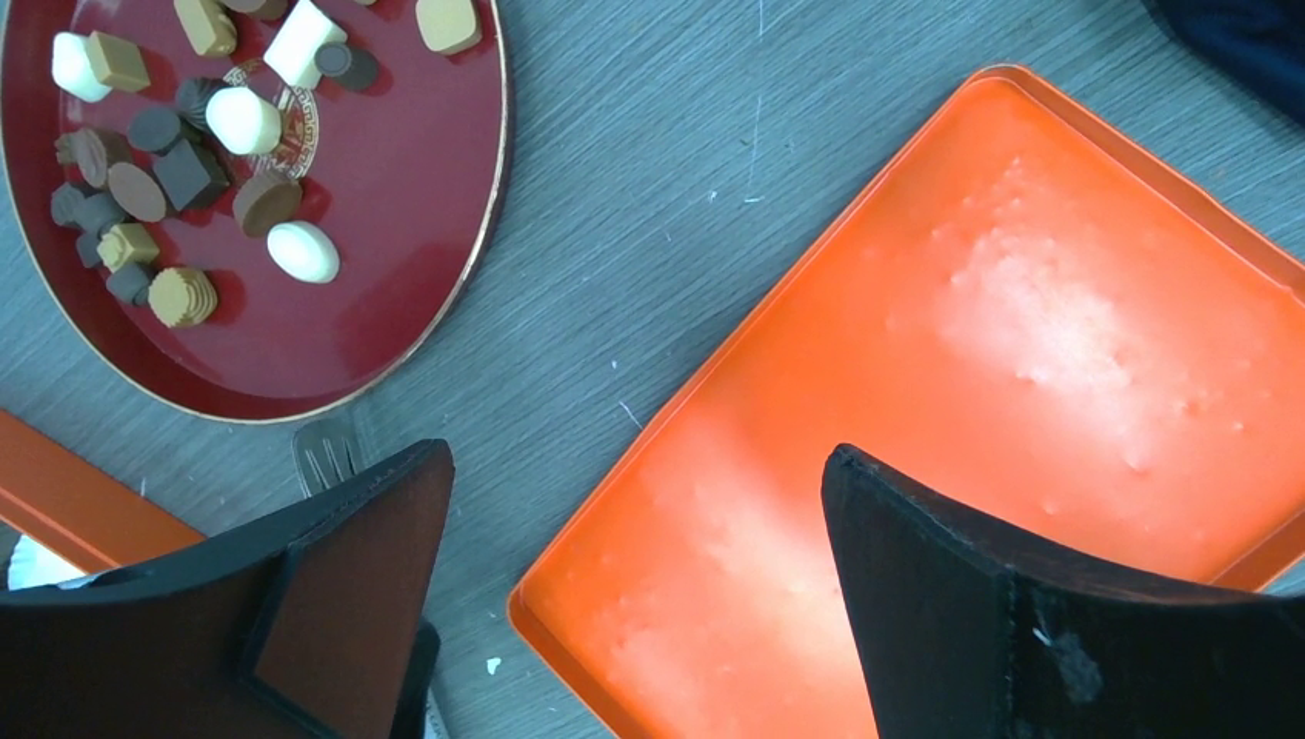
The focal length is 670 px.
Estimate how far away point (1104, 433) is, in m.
0.260
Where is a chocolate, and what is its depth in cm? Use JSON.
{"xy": [188, 170], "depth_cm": 33.3}
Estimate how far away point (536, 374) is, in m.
0.320
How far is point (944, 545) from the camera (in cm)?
9.0
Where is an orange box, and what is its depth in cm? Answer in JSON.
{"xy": [1030, 327], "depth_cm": 26.2}
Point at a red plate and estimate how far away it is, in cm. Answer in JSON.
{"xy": [396, 150], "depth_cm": 32.2}
